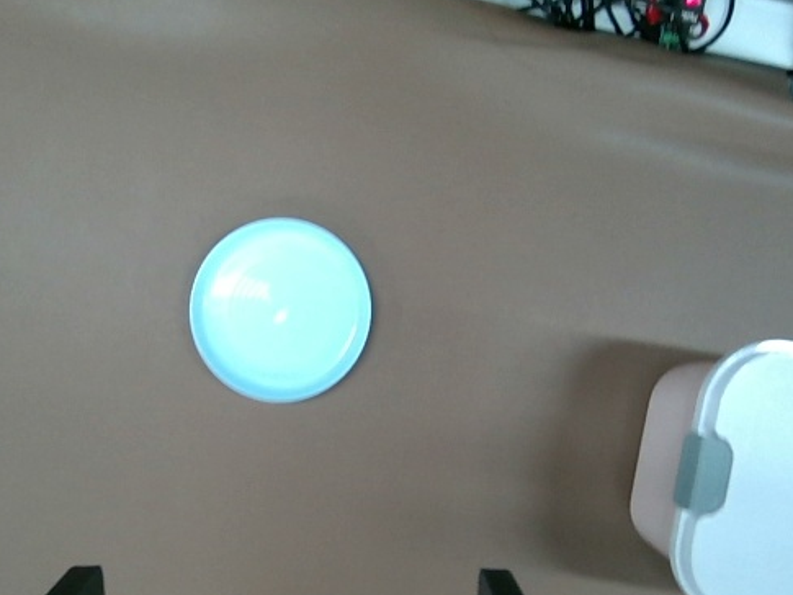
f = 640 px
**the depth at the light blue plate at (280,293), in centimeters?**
65.8

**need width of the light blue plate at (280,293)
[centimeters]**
18.4

